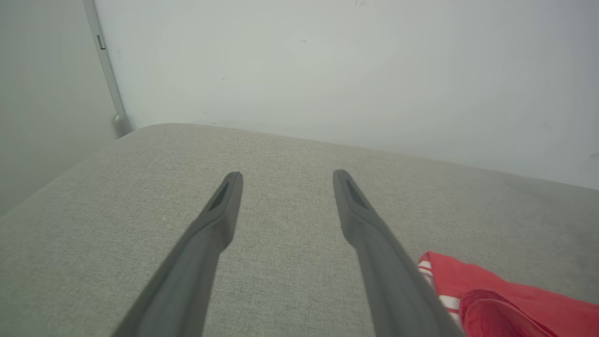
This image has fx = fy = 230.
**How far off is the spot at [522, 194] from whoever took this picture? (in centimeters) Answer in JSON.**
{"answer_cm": 37.5}

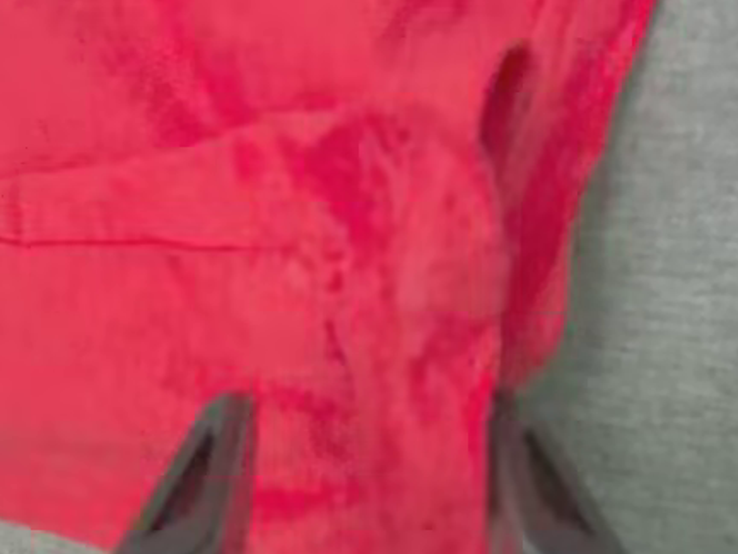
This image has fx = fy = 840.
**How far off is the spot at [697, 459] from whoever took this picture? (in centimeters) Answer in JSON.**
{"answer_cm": 12.1}

